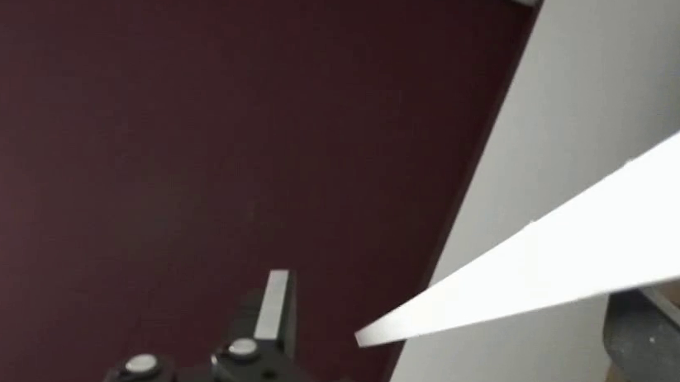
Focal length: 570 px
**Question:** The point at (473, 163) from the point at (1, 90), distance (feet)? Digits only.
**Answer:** 4.0

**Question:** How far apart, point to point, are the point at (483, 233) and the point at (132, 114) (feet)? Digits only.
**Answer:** 3.0

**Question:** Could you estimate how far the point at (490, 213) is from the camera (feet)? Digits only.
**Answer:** 4.3

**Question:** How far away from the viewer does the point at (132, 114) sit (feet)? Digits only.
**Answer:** 4.8

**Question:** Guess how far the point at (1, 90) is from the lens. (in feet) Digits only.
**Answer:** 4.7

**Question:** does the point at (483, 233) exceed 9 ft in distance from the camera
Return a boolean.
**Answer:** false

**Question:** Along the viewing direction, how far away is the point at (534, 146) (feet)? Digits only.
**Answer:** 4.4

